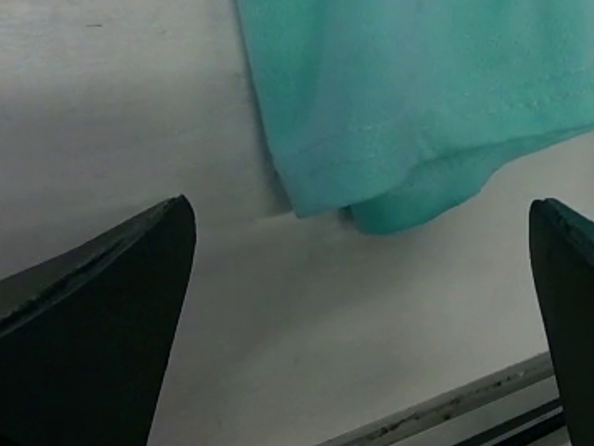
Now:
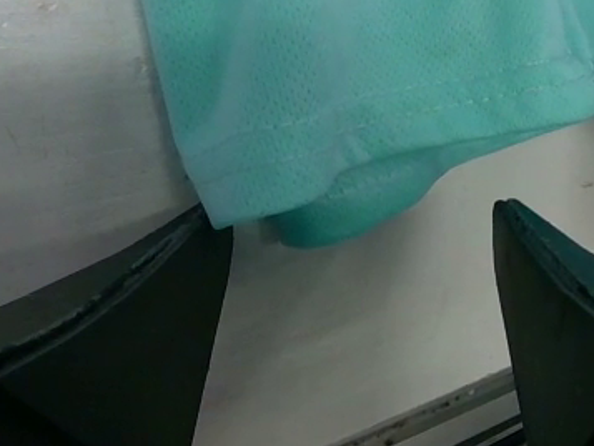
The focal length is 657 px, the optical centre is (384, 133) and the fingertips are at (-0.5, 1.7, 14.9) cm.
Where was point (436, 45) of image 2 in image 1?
[490, 57]
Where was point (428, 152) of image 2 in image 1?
[485, 149]
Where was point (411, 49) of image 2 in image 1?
[469, 60]
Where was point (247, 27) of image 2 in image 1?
[331, 45]
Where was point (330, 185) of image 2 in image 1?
[403, 179]
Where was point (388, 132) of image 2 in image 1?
[451, 132]
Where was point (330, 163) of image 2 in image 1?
[404, 160]
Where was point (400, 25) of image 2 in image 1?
[459, 40]
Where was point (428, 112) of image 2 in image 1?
[484, 114]
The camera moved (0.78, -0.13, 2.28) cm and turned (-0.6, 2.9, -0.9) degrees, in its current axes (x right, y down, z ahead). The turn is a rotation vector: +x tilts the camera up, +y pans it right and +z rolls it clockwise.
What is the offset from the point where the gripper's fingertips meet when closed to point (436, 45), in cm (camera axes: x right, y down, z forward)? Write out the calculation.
In image 1: (490, 57)
Lens distortion: small
Corrected for the turn = (490, 57) rotated by (0.6, -2.9, 0.9) degrees = (457, 52)
Shift in x = 457 - 436 = 21 px
Pixels from centre = 457 - 384 = 73 px
Depth = (focal length * move right - pixels from centre * move ahead) / shift = (657 * 0.78 - 73 * 2.28) / 21 = (512.46 - 166.44) / 21 = 346.02 / 21 = 16.5 cm
Right of the camera = (x - centre x) * depth / focal length = (436 - 384) * 16.5 / 657 = 1.3 cm
Down from the camera = (y - centre y) * depth / focal length = (45 - 133) * 16.5 / 657 = -2.2 cm
Offset = (right, down, depth) - fingertips = (1.3, -2.2, 16.5) - (-0.5, 1.7, 14.9) = (1.8, -3.9, 1.6) cm
Would the fingertips close on that exact spot? no
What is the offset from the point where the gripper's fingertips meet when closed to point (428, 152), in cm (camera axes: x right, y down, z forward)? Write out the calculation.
In image 1: (485, 149)
Lens distortion: small
Corrected for the turn = (485, 149) rotated by (0.6, -2.9, 0.9) degrees = (451, 143)
Shift in x = 451 - 428 = 23 px
Pixels from centre = 451 - 384 = 67 px
Depth = (focal length * move right - pixels from centre * move ahead) / shift = (657 * 0.78 - 67 * 2.28) / 23 = (512.46 - 152.76) / 23 = 359.7 / 23 = 15.6 cm
Right of the camera = (x - centre x) * depth / focal length = (428 - 384) * 15.6 / 657 = 1.0 cm
Down from the camera = (y - centre y) * depth / focal length = (152 - 133) * 15.6 / 657 = 0.5 cm
Offset = (right, down, depth) - fingertips = (1.0, 0.5, 15.6) - (-0.5, 1.7, 14.9) = (1.5, -1.2, 0.7) cm
Would the fingertips close on that exact spot? maybe
